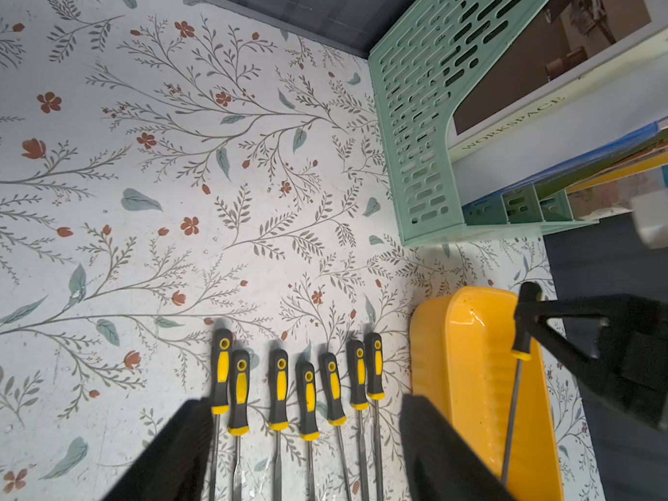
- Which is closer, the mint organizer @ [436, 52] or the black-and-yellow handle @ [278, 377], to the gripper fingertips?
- the black-and-yellow handle
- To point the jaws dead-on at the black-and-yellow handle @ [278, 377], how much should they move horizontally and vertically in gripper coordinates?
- left: 2.0 cm, then down: 15.0 cm
